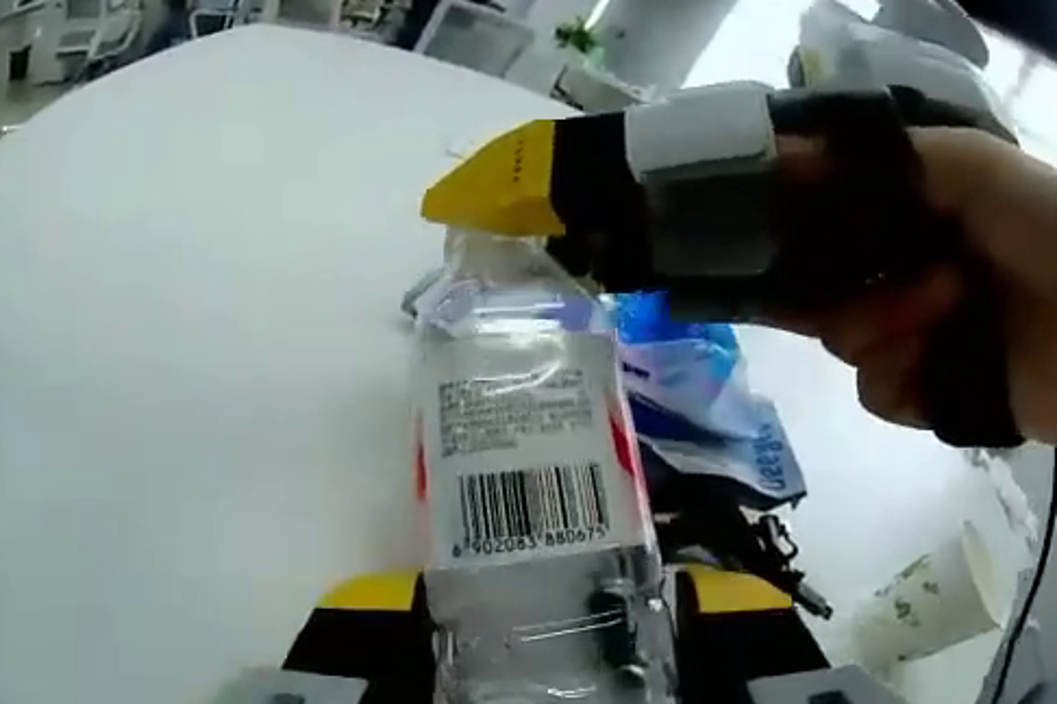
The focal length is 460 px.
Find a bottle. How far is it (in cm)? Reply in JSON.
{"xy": [542, 579], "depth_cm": 9.1}
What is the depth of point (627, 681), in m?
0.082
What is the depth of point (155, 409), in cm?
12.1
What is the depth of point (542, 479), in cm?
10.0
